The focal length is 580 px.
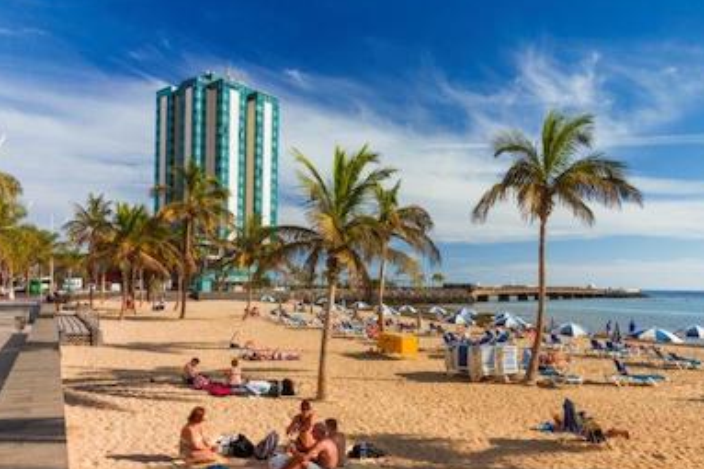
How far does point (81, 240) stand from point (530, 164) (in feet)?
111

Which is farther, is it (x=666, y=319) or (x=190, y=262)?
(x=666, y=319)

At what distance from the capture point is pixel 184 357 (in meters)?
19.4

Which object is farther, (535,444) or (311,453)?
(535,444)

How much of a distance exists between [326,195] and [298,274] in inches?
73.8

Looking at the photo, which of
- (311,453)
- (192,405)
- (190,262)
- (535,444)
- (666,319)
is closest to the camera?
(311,453)

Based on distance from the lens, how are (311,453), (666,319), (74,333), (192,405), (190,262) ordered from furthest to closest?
1. (666,319)
2. (190,262)
3. (74,333)
4. (192,405)
5. (311,453)

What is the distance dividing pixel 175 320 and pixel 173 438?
2735cm

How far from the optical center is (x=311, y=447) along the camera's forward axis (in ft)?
23.8

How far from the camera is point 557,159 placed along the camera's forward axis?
15469 mm

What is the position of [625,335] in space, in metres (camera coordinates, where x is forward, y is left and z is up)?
(26.73, -13.01, -4.81)

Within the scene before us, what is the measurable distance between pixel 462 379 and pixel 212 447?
10.1 m

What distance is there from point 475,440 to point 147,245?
3055 cm

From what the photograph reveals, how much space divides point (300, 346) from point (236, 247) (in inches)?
852

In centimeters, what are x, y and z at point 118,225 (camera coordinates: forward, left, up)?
(3747, 1443, 44)

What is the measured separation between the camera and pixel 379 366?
18842mm

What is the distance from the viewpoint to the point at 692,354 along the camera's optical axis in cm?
2573

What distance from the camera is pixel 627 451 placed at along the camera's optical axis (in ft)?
29.7

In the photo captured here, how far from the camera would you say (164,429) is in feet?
31.9

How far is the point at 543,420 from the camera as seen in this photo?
37.3 ft

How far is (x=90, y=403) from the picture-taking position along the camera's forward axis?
11474mm

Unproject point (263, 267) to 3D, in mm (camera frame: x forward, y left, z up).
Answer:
(13312, 1971, -781)

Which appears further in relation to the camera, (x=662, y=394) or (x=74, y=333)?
(x=74, y=333)
